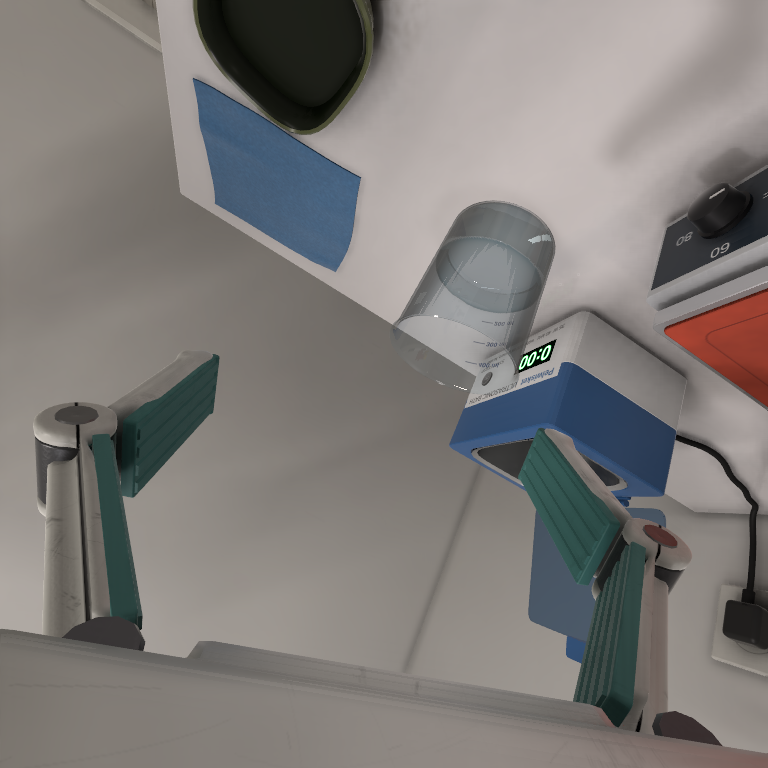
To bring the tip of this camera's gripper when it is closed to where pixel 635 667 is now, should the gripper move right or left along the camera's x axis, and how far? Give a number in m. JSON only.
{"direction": "right", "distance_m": 0.048}

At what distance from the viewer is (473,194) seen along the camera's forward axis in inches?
12.14

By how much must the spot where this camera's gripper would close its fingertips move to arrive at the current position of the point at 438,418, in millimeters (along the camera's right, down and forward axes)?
(150, 77, 1032)

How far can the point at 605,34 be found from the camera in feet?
0.662

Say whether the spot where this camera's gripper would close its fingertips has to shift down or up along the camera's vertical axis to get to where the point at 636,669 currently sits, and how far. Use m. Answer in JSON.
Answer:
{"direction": "down", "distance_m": 0.035}

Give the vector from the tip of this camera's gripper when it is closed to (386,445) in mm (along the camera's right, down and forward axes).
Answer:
(9, 140, 965)

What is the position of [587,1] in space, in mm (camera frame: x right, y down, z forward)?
(89, -167, 194)

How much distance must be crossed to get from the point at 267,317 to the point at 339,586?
0.661m

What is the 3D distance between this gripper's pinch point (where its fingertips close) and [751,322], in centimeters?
18.3

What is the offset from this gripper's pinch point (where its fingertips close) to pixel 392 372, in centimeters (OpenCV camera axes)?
(2.5, -4.7, 101.7)

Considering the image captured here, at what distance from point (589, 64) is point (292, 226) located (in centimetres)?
28.5

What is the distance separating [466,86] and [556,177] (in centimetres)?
7.5

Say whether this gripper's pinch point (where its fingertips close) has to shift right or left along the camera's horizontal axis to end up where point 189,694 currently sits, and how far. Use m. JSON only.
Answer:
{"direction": "left", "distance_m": 0.016}

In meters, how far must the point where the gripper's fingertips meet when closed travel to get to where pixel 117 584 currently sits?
0.109

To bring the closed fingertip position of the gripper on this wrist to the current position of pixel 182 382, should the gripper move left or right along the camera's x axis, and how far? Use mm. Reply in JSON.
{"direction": "left", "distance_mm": 60}

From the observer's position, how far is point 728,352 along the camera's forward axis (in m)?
0.229

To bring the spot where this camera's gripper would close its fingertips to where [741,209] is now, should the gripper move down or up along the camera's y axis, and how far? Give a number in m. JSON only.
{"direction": "up", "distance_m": 0.098}

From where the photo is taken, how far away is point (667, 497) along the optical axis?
662 millimetres

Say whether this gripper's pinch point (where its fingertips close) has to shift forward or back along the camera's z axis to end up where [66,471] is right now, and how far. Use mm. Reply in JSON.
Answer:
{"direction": "back", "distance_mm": 72}

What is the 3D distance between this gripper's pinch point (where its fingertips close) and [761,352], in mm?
198
